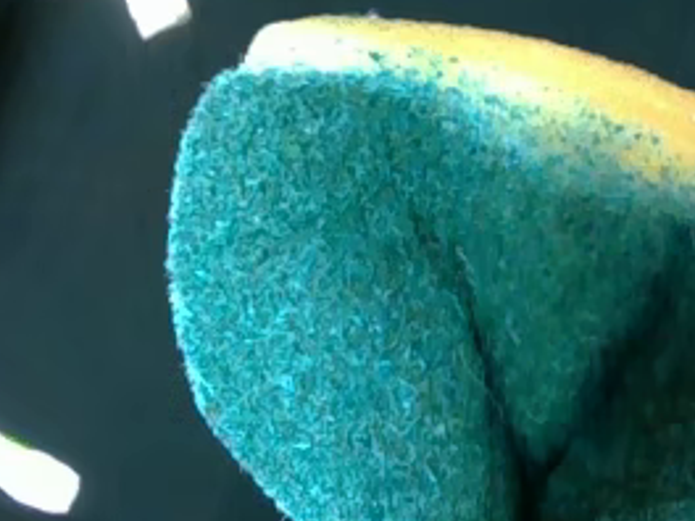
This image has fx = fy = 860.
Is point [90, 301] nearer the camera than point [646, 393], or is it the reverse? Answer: Point [646, 393]
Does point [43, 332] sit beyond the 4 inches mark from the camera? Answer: Yes
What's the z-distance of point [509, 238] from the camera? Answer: Roughly 2.9 inches
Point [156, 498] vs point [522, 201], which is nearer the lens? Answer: Point [522, 201]
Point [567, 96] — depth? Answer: Roughly 2.7 inches
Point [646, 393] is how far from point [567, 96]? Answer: Roughly 1.0 inches
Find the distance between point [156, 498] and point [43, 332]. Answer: Roughly 2.2 inches
